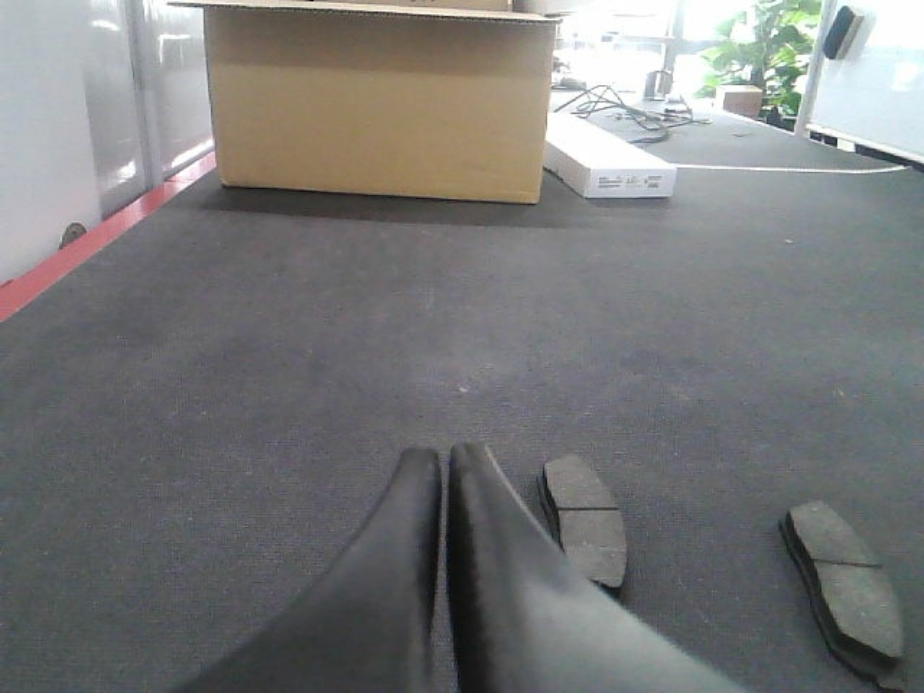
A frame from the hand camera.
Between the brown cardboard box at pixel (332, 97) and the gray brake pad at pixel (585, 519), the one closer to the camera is the gray brake pad.
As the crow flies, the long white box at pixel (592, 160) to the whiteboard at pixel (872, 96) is 86.0 cm.
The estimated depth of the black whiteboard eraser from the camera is 161.3 cm.
